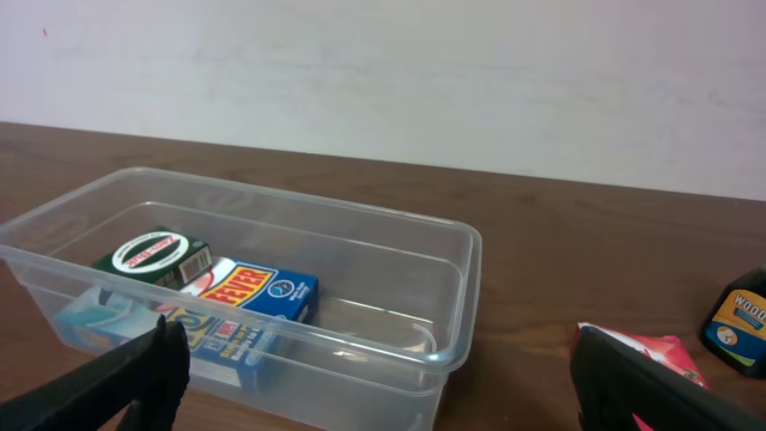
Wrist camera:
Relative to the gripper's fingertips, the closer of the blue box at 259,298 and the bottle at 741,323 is the blue box.
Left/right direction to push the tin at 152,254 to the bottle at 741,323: right.
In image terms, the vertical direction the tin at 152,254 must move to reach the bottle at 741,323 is down.
